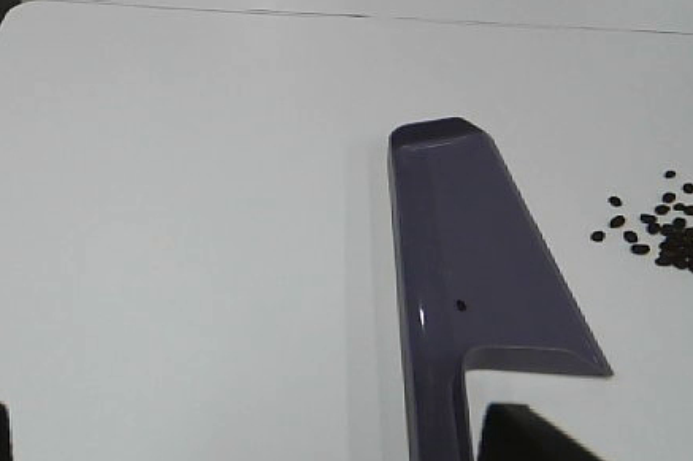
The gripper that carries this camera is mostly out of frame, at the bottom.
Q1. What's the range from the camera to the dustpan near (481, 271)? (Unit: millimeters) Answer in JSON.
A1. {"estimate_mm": 485}

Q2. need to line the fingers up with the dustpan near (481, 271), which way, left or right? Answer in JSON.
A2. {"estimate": "right"}

